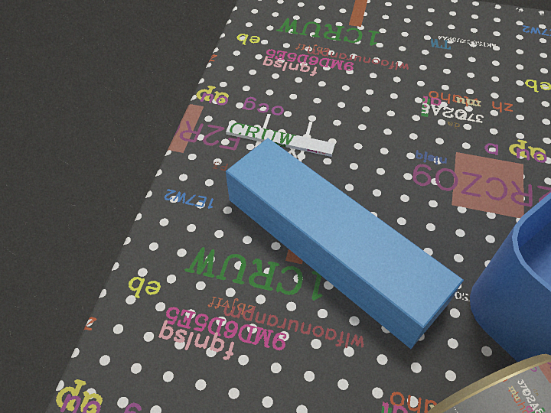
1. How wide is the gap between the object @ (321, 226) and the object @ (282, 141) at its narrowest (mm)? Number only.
23
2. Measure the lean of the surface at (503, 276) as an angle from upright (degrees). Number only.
0
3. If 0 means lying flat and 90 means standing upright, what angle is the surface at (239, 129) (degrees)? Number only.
1
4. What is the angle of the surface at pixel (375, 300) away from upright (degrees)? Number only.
0
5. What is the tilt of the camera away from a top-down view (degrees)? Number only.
34
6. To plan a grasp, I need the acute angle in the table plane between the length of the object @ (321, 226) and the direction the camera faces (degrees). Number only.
46
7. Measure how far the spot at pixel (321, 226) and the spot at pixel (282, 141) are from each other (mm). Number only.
102
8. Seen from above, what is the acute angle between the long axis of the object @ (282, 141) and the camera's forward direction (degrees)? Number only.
74
